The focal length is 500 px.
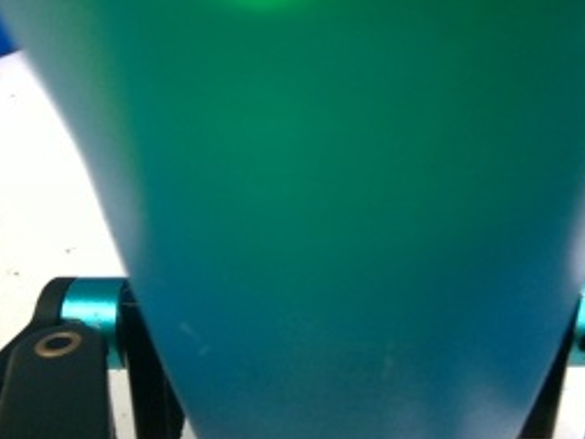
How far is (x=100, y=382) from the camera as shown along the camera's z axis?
0.062 metres

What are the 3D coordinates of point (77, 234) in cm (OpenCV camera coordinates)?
(-9.4, 0.7, 21.5)

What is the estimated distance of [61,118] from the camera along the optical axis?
27.6 centimetres

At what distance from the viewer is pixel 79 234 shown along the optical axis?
0.215 metres

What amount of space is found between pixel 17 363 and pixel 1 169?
0.723 ft

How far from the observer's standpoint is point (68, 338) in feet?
0.235

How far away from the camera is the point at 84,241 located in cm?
21.3

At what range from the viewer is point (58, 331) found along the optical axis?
7.3 cm

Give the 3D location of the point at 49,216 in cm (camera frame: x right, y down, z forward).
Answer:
(-11.1, -0.2, 22.5)

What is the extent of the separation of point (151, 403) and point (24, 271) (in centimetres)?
14.4

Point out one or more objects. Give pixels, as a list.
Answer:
- bottle (361, 195)

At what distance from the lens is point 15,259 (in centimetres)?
20.8

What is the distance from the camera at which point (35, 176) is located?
0.244 m
